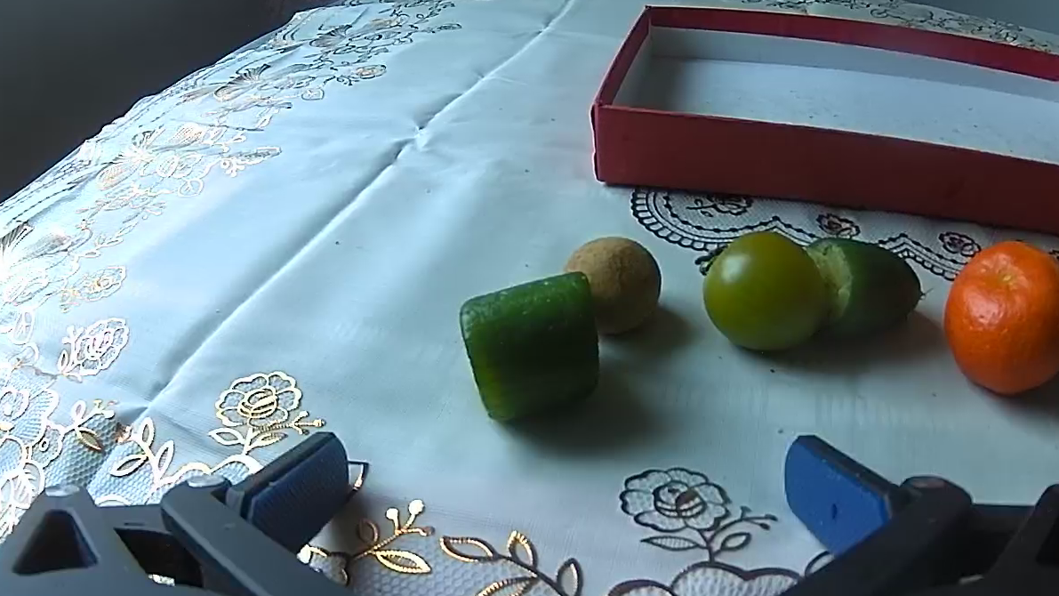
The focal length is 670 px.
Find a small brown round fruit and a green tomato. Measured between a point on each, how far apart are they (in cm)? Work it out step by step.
Small brown round fruit: pixel (622, 275), depth ~ 18.9 cm
Green tomato: pixel (766, 294), depth ~ 17.6 cm
Difference in the image plane ~ 3.9 cm
Depth difference = 18.9 - 17.6 = 1.3 cm
Total distance = sqrt(difference in the image plane**2 + depth difference**2) = sqrt(3.9**2 + 1.3**2) = 4.1 cm
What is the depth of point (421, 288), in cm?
22.0
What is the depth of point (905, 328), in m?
0.192
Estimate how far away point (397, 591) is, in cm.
12.9
